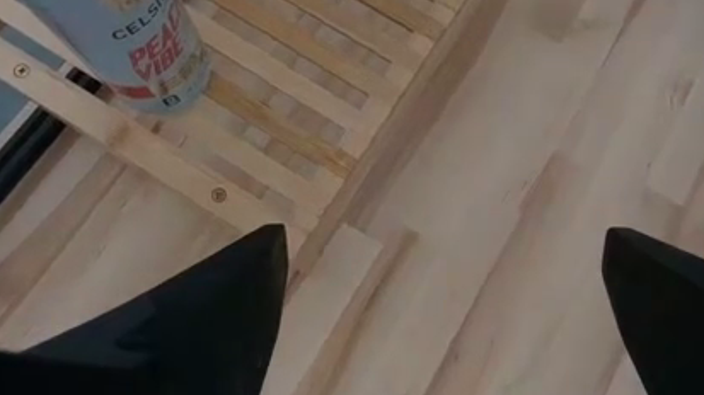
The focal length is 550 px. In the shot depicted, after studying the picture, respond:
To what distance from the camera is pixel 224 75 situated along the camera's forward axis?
1.134 feet

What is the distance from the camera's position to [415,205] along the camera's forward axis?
0.50 meters

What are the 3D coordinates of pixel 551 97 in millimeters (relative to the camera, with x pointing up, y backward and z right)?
(98, -521, 196)

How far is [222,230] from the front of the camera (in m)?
0.49

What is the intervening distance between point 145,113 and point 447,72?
0.29 m

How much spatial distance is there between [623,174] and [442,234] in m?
0.19

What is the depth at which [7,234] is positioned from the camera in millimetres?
490

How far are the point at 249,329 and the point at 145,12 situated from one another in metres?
0.20

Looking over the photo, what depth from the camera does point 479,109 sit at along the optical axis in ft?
1.70

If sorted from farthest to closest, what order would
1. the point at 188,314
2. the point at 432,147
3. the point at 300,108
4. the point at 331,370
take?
the point at 432,147, the point at 331,370, the point at 300,108, the point at 188,314

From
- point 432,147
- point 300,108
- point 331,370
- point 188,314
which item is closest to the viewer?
point 188,314

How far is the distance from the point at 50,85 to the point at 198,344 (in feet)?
1.05

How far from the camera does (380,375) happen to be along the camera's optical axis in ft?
1.54

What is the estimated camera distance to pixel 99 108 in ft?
1.10

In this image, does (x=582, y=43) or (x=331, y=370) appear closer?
(x=331, y=370)

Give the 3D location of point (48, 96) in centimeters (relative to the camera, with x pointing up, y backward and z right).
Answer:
(6.0, -33.7, -17.6)

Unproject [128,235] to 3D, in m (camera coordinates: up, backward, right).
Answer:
(-0.032, -0.490, -0.187)

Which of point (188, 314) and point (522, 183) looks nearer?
point (188, 314)

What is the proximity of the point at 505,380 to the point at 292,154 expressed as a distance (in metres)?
0.28

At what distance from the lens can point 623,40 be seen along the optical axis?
0.54 meters

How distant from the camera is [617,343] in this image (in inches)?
18.74

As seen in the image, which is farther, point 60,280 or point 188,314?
point 60,280
